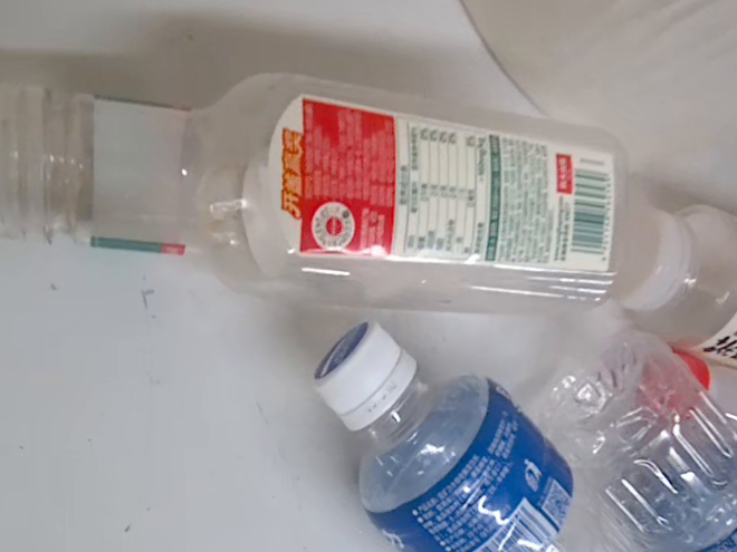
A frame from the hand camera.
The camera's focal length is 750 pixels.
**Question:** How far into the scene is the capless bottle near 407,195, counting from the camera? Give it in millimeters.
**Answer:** 231

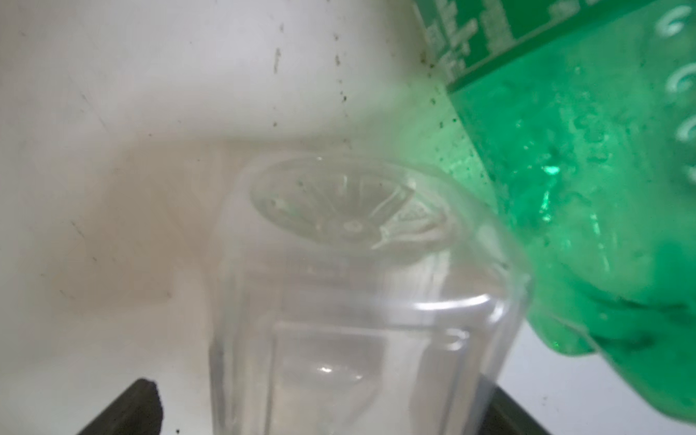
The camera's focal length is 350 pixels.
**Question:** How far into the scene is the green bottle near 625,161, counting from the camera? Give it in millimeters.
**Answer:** 59

